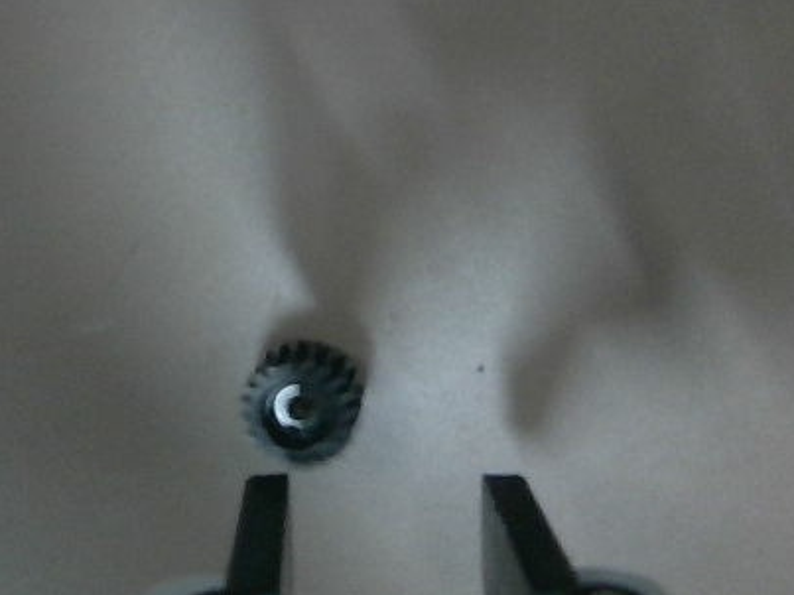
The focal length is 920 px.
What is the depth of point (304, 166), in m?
0.161
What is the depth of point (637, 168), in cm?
14.9
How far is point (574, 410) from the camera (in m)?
0.168
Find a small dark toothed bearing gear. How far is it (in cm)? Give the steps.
Pixel: (302, 398)
Endpoints: (253, 375), (352, 424)
Size in pixels = √((352 - 253)² + (424 - 375)²) = 110 px
Actual size ≈ 2.1 cm
Distance from the camera = focal length × actual size / size in pixels = 920 × 2.1 / 110 = 17.6 cm
